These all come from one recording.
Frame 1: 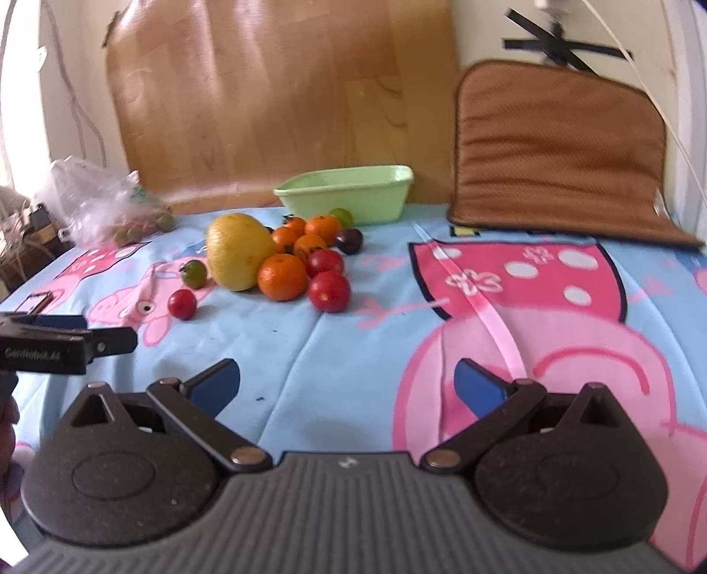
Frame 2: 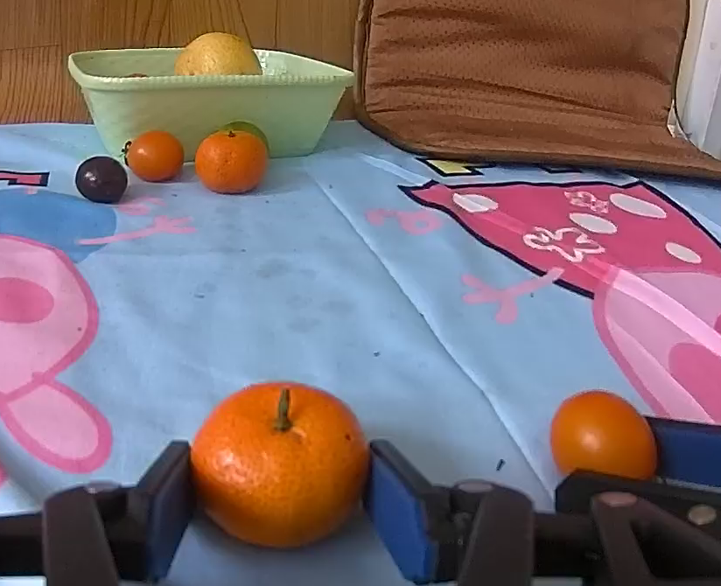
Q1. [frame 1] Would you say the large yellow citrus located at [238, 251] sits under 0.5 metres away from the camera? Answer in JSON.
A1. {"value": true}

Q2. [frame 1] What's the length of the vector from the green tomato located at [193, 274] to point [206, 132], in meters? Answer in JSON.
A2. {"value_m": 0.416}

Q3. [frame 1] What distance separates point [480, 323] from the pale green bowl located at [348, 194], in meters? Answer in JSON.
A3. {"value_m": 0.224}

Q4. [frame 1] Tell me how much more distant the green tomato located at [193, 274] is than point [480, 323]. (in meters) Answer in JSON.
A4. {"value_m": 0.089}

